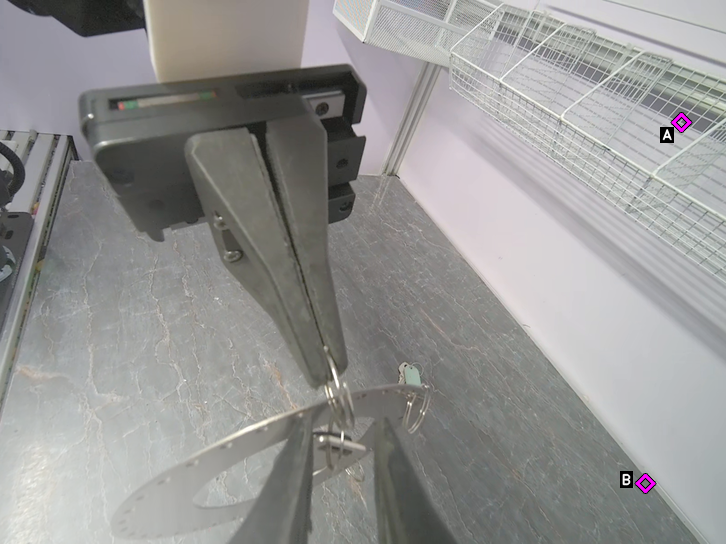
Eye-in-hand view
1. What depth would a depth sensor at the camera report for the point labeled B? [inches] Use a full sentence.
Seen from the camera, the point labeled B lies at a depth of 18.0 inches.
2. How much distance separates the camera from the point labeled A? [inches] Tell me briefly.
The point labeled A sits 16.4 inches from the camera.
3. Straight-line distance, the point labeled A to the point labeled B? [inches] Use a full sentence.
As the crow flies, the point labeled A to the point labeled B is 17.8 inches.
